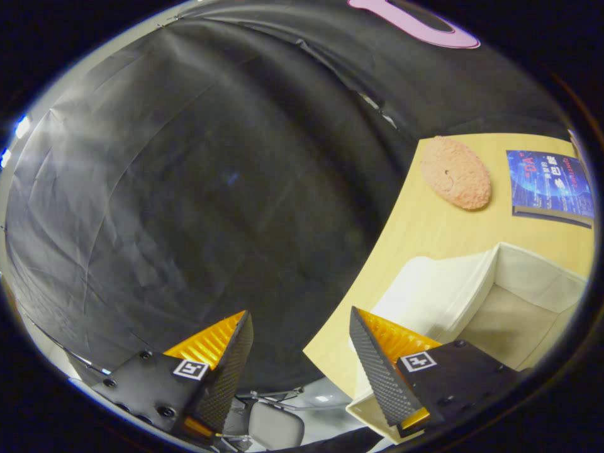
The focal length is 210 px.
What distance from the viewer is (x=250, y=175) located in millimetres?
474

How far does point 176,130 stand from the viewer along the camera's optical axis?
1.208ft

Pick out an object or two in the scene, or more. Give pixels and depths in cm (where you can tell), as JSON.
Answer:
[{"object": "wooden bench", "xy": [433, 226], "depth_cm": 39.7}, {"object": "blue book", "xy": [550, 185]}, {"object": "storage box", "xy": [496, 302]}]

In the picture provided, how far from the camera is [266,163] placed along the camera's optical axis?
0.48 m

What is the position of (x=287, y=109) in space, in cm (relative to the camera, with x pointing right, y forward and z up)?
(-3.7, 47.1, 36.3)

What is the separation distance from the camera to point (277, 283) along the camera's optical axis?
1.858 feet

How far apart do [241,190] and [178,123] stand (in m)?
0.26

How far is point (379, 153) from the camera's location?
62.2cm

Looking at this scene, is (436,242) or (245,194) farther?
(245,194)

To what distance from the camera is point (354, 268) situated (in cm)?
66.2

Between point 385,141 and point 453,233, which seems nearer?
point 453,233

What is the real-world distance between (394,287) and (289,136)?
19.26 inches

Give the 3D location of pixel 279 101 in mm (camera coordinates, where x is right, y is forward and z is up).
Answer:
(-60, 455, 384)

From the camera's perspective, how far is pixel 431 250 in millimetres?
374

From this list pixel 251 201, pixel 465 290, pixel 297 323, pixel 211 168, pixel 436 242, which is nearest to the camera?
pixel 465 290

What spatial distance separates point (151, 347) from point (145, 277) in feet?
1.03

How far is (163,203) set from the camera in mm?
393

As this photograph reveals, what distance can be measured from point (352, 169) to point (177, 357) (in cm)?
64.6
